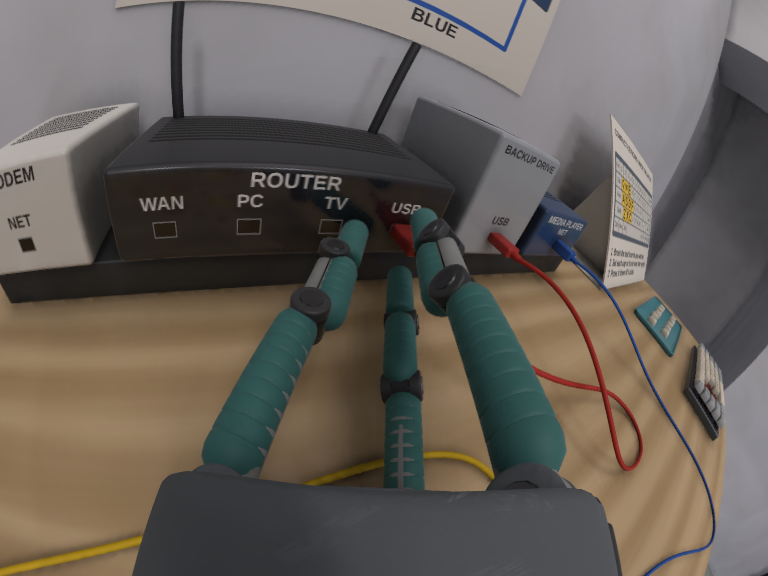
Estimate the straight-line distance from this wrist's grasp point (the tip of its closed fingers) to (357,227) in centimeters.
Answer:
2.5

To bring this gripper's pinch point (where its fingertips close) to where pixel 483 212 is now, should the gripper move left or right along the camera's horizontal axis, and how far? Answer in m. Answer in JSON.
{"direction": "right", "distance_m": 0.075}

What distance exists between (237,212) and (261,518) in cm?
15.4

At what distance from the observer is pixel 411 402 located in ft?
0.381

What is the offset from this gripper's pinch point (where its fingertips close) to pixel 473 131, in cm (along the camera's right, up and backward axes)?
(6.5, 10.2, -3.3)

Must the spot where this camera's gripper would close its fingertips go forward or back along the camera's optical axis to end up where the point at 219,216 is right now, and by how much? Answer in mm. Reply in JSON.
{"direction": "back", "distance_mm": 26}

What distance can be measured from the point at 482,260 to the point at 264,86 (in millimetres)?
278

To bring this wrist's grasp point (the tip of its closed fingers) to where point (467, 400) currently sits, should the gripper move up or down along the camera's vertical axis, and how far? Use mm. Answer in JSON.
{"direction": "down", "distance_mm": 91}

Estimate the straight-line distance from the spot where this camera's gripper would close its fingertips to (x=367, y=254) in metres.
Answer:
0.049

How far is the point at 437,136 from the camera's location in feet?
0.773

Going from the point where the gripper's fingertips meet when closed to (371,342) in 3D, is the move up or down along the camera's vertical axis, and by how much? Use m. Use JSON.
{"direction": "down", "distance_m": 0.055}

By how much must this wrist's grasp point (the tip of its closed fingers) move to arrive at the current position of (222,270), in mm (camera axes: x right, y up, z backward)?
(-108, -9, -2)

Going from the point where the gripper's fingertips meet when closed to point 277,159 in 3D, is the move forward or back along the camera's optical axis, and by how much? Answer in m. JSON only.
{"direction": "back", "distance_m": 0.026}

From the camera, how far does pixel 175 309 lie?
0.153 m

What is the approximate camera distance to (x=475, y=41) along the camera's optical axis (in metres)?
0.253

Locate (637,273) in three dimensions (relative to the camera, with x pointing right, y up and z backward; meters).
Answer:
(0.621, 0.036, -0.530)

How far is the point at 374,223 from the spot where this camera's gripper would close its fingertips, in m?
0.034

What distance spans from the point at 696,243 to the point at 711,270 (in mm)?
276

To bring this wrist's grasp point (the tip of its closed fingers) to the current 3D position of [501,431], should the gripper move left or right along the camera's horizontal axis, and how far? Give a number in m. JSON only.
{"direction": "right", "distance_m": 0.017}

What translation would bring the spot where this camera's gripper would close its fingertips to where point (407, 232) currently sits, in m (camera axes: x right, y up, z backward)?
(0.011, 0.016, -0.023)
